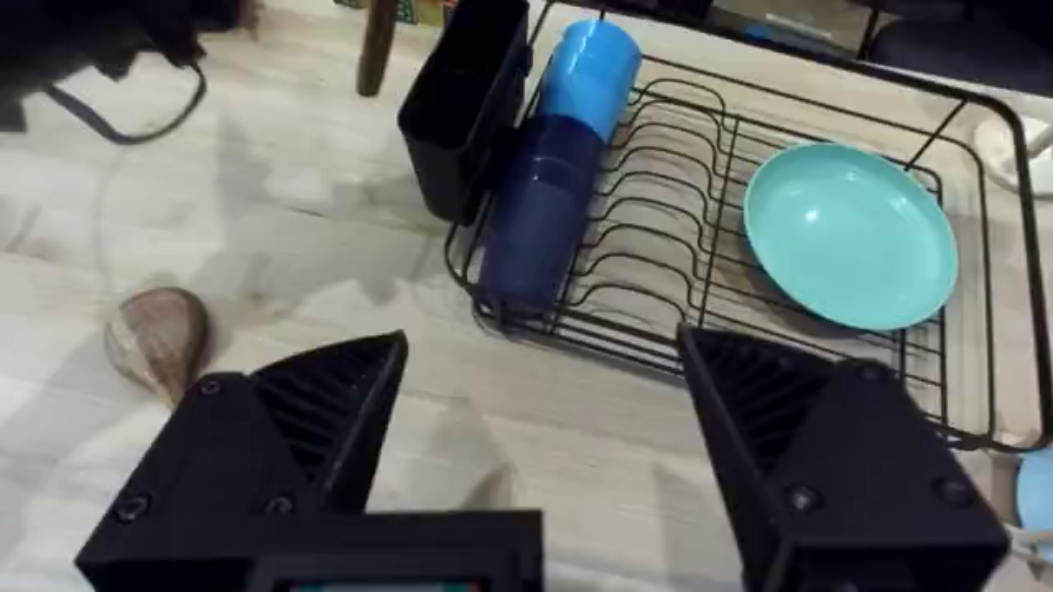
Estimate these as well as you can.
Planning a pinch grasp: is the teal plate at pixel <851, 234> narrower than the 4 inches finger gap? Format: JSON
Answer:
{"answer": false}
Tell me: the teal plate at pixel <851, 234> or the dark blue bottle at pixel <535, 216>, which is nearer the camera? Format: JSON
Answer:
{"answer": "dark blue bottle"}
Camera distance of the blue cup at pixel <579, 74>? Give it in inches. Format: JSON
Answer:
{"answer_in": 18.7}
